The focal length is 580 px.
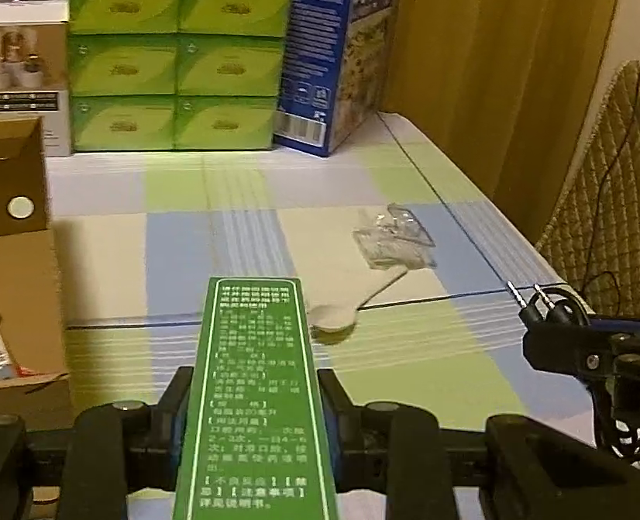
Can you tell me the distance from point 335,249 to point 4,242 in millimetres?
338

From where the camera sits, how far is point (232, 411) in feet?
0.361

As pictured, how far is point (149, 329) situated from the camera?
0.460 metres

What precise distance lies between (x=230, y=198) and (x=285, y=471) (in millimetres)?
569

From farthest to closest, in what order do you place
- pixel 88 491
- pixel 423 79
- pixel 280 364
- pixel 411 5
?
pixel 423 79
pixel 411 5
pixel 280 364
pixel 88 491

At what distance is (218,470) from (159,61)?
627 millimetres

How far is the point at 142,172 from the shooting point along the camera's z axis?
663 millimetres

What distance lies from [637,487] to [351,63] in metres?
0.724

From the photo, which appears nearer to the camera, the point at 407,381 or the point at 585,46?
the point at 407,381

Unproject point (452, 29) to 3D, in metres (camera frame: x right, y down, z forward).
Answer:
(0.224, -0.376, 0.884)

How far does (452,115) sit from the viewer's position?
3.233ft

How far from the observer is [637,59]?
949 millimetres

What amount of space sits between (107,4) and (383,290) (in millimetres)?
433

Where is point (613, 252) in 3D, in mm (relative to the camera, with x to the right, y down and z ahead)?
(549, -10, 981)

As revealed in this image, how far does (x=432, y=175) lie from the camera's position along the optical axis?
0.777 metres

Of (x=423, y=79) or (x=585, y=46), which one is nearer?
(x=423, y=79)

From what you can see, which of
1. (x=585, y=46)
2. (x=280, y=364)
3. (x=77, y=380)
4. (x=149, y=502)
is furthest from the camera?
(x=585, y=46)

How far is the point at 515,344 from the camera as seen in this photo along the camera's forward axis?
51.7 centimetres

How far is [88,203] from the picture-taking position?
1.951ft

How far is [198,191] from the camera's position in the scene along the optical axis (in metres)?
0.647

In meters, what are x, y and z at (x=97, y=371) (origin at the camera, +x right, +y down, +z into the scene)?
(-0.169, 0.087, 0.414)

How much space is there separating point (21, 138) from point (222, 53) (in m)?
0.279

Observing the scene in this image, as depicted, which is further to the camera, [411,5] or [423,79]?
[423,79]
